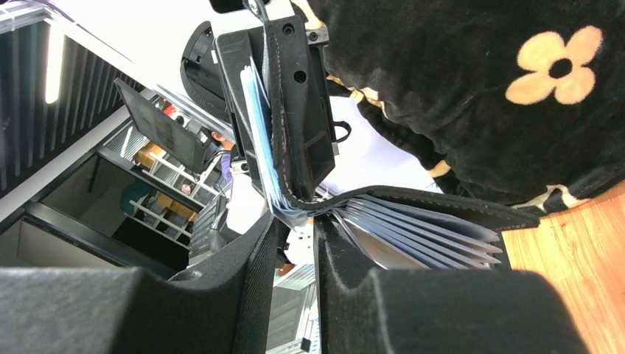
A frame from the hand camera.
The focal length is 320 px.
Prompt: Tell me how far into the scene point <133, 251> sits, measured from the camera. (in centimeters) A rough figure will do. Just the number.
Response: 402

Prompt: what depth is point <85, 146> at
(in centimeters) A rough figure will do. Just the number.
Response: 407

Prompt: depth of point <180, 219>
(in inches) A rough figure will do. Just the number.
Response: 193

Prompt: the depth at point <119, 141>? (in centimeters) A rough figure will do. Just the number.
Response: 437

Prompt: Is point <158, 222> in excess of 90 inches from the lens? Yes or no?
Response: yes

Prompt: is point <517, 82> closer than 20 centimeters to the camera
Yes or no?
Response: no

